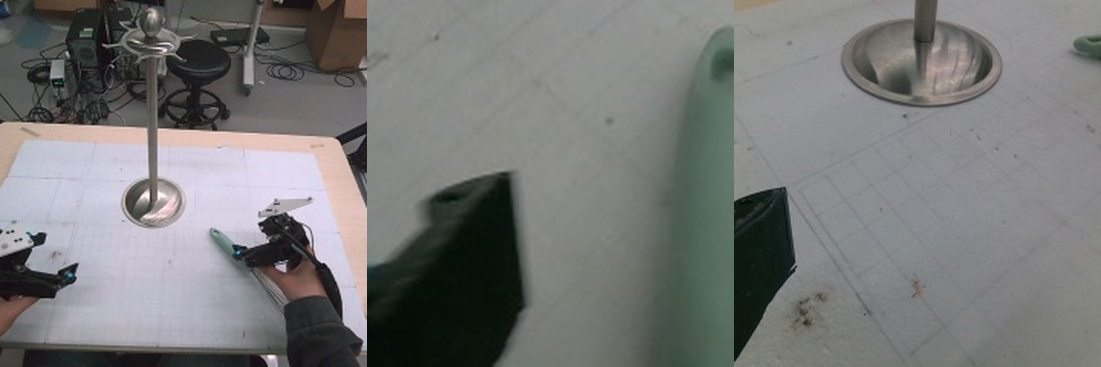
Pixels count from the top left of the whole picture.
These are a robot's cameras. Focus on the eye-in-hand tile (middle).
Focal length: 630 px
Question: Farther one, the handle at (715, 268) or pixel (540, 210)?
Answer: Farther: pixel (540, 210)

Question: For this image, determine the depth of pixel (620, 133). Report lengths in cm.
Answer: Around 18.5 centimeters.

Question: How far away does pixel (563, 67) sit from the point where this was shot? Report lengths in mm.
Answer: Somewhere near 200 millimeters.

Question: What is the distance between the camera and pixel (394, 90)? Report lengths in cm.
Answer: I'd say 21.4 centimeters.

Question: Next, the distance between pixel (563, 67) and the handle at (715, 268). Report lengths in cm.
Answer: Around 8.3 centimeters, point to point.

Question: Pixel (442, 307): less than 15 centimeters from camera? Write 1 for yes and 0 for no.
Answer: 1

